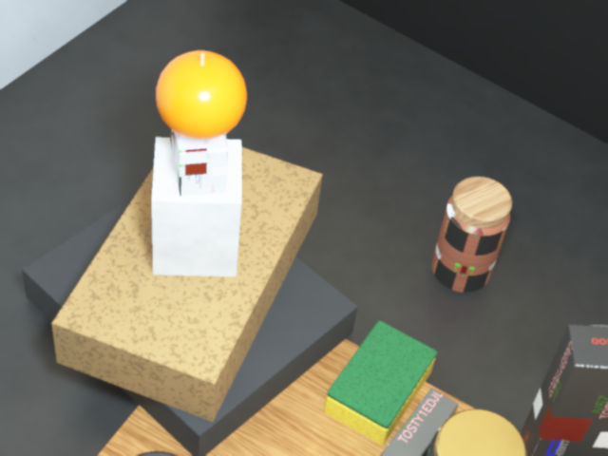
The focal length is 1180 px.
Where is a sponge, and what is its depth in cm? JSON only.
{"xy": [380, 382], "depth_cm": 106.7}
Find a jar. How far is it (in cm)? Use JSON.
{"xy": [471, 234], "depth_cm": 111.5}
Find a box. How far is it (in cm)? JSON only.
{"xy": [195, 220], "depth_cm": 97.8}
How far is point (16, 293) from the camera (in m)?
1.141
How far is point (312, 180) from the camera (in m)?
1.122
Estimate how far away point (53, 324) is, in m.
0.992
